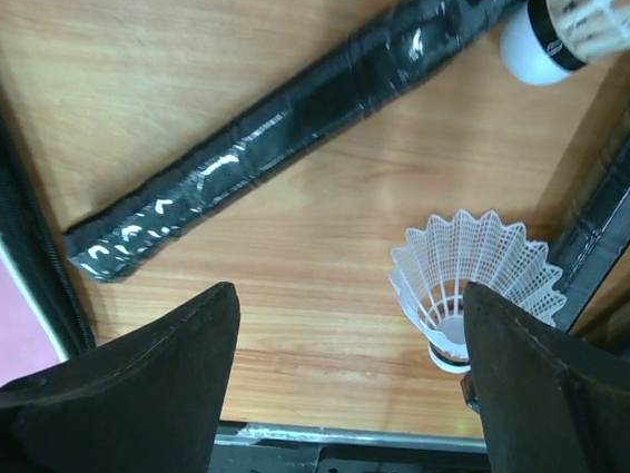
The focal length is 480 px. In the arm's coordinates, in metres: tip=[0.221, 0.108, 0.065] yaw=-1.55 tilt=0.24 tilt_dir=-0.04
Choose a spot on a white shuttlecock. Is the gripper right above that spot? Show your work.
White shuttlecock: at (469, 248)
Spot straight below the gripper: (335, 194)
Gap right in the picture ≈ 0.056 m
Gap up in the picture ≈ -0.021 m
Picture right, in the arm's axes = (cos(yaw), sin(yaw)) = (cos(-1.55), sin(-1.55)) = (0.021, -1.000)
Picture up, in the arm's axes = (-sin(yaw), cos(yaw)) = (1.000, 0.021)
Move = gap right * picture right + gap up * picture up = 0.056 * (0.021, -1.000) + (-0.021) * (1.000, 0.021) = (-0.020, -0.056) m
New position = tip + move = (0.221, 0.108) + (-0.020, -0.056) = (0.201, 0.052) m
Distance to move = sqrt((-0.020)^2 + (-0.056)^2) = 0.059 m
Lined up (within 0.02 m)? 0.059 >= 0.02, so no
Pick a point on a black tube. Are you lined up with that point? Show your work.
Black tube: at (393, 53)
Spot straight below the gripper: (335, 194)
Gap right in the picture ≈ 0.019 m
Gap up in the picture ≈ 0.063 m
Picture right, in the arm's axes = (cos(yaw), sin(yaw)) = (cos(-1.55), sin(-1.55)) = (0.021, -1.000)
Picture up, in the arm's axes = (-sin(yaw), cos(yaw)) = (1.000, 0.021)
Move = gap right * picture right + gap up * picture up = 0.019 * (0.021, -1.000) + 0.063 * (1.000, 0.021) = (0.063, -0.018) m
New position = tip + move = (0.221, 0.108) + (0.063, -0.018) = (0.284, 0.090) m
Distance to move = sqrt(0.063^2 + (-0.018)^2) = 0.066 m
Lined up (within 0.02 m)? 0.066 >= 0.02, so no
